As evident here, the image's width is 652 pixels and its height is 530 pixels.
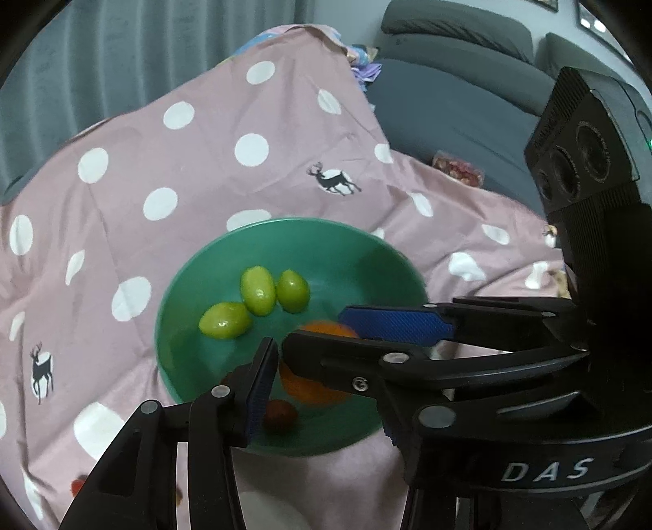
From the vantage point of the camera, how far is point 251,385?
0.078 meters

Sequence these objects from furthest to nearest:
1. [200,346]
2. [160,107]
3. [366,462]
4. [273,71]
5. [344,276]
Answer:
1. [273,71]
2. [160,107]
3. [344,276]
4. [200,346]
5. [366,462]

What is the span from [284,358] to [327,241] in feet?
0.557

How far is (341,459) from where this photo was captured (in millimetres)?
159

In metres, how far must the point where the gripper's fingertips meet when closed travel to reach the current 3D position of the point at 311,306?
0.132

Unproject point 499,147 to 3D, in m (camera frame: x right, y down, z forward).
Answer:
(0.434, -0.322, 0.444)

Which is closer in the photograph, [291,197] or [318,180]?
[291,197]

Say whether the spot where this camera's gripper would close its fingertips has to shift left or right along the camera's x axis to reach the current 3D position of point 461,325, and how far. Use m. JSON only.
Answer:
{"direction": "right", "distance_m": 0.067}

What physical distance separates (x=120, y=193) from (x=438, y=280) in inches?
21.38

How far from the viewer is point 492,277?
1.073 ft

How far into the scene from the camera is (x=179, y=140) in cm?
37.1

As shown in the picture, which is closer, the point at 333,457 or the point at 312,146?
the point at 333,457

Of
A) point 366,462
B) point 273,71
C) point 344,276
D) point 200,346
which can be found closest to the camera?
point 366,462

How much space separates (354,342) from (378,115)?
646mm

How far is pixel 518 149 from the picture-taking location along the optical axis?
1.403 feet

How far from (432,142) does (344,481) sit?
0.637 metres

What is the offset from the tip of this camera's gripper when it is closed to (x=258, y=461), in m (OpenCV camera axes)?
(-0.049, 0.103, 0.017)

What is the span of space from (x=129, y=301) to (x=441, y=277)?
408 millimetres

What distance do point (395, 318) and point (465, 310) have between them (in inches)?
1.40

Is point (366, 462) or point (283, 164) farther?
point (283, 164)

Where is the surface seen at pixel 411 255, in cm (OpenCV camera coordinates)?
(12.2, -3.1, 33.5)

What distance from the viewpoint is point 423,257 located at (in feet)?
1.109

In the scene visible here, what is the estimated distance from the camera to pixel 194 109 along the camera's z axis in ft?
1.223

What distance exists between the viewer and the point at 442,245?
36.8cm

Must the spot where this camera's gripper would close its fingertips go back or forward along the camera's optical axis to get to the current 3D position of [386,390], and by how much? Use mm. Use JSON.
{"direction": "back", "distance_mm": 74}

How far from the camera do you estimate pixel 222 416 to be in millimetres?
66

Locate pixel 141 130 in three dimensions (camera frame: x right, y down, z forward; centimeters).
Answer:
(-35.8, -29.0, 32.8)
